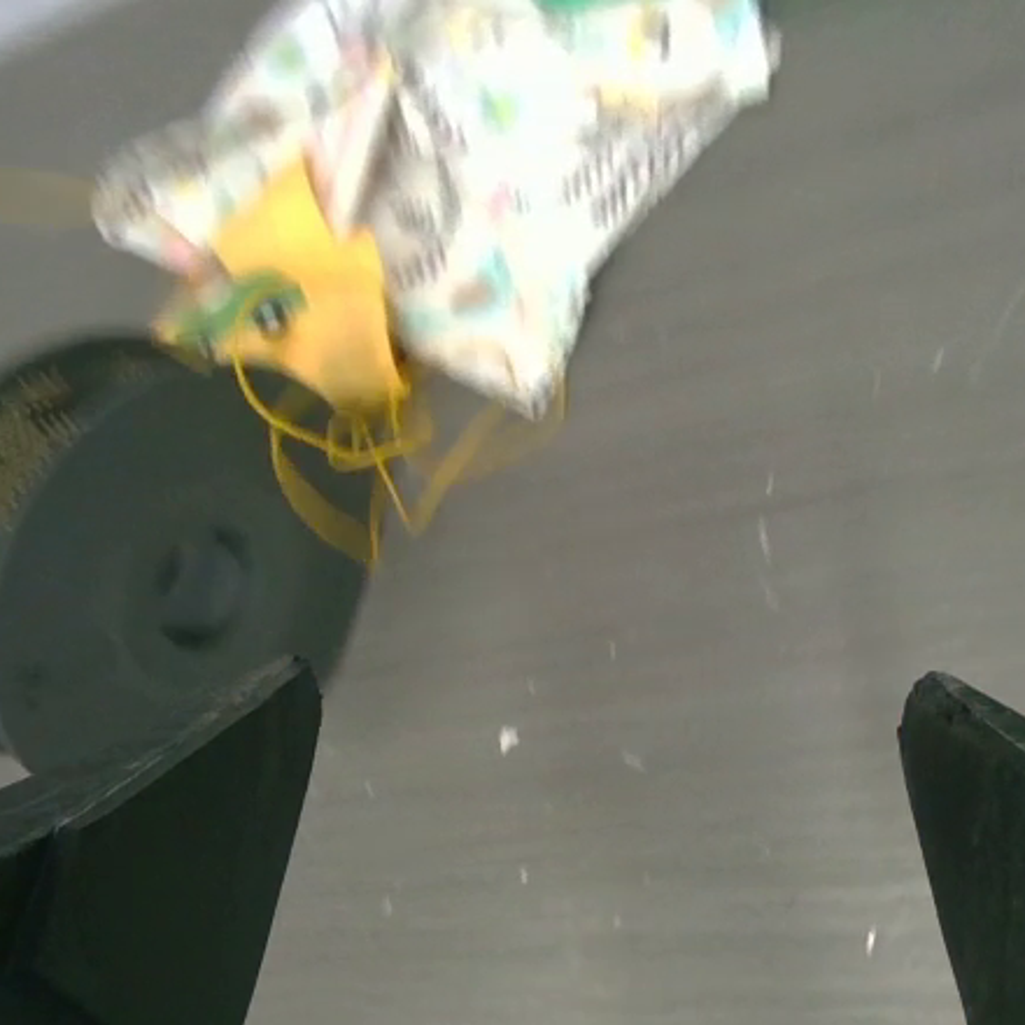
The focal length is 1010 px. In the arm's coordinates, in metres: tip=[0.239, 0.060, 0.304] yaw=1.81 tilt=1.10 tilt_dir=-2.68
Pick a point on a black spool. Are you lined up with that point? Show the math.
Black spool: at (110, 571)
Spot straight below the gripper: (889, 736)
Gap right in the picture ≈ -0.263 m
Gap up in the picture ≈ 0.060 m
Picture right, in the arm's axes = (cos(yaw), sin(yaw)) = (cos(1.81), sin(1.81)) = (-0.237, 0.972)
Picture up, in the arm's axes = (-sin(yaw), cos(yaw)) = (-0.972, -0.237)
Move = gap right * picture right + gap up * picture up = -0.263 * (-0.237, 0.972) + 0.060 * (-0.972, -0.237) = (0.004, -0.270) m
New position = tip + move = (0.239, 0.060) + (0.004, -0.270) = (0.243, -0.210) m
Length of the move = sqrt(0.004^2 + (-0.270)^2) = 0.270 m
Lined up (within 0.02 m)? 0.270 >= 0.02, so no
